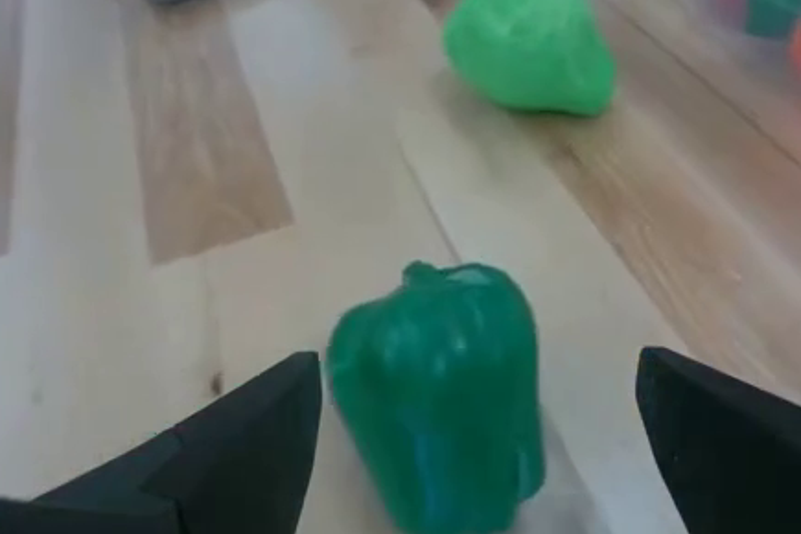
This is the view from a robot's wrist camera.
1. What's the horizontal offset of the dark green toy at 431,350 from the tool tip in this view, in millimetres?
Left: 9 mm.
